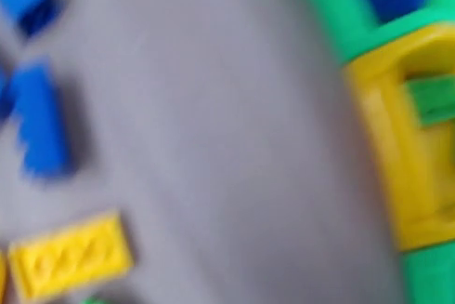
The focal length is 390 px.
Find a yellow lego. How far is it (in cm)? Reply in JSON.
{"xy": [87, 252], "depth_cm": 20.3}
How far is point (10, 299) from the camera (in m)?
0.200
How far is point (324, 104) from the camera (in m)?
0.246
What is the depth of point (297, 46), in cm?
24.9
